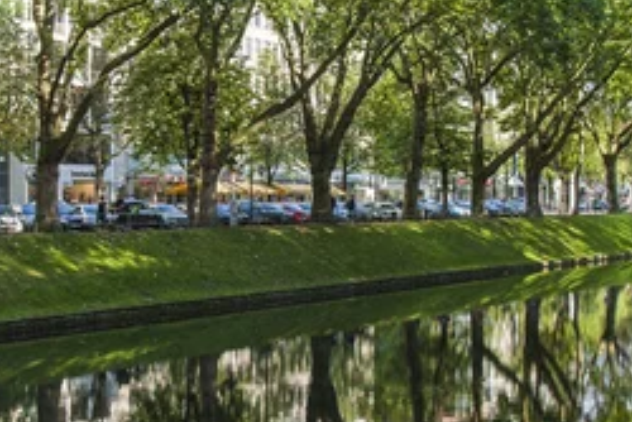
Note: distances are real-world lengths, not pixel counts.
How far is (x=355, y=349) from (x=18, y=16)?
41.0 m

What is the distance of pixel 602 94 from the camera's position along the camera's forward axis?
7256 cm

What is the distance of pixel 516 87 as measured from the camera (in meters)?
65.3

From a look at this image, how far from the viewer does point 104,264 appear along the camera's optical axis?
38.9 m

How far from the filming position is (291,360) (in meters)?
28.8

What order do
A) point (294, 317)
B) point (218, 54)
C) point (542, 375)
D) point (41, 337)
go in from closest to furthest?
point (542, 375) → point (41, 337) → point (294, 317) → point (218, 54)

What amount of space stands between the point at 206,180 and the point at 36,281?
11350 mm

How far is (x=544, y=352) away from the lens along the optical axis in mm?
30547

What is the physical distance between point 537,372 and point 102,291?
15068 mm

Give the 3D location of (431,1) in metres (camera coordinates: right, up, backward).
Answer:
(4.06, 7.49, -44.89)

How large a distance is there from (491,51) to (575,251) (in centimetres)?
1490

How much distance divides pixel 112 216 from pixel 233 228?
23.2 m

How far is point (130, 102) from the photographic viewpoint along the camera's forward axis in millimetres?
63125

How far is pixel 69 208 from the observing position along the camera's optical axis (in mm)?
70734

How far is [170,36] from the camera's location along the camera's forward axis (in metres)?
46.5

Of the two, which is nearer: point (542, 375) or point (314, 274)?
point (542, 375)

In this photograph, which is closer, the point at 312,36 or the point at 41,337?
the point at 41,337

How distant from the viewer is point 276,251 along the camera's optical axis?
4720 centimetres

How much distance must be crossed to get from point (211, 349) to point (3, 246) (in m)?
9.62

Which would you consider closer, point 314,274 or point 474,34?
point 314,274

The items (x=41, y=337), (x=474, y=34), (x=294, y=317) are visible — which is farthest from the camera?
(x=474, y=34)

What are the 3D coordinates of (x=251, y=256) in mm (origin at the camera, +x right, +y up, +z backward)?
(-2386, -1675, -45422)

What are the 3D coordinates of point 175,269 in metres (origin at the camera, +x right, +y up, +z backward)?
(-4.70, -1.95, -41.12)
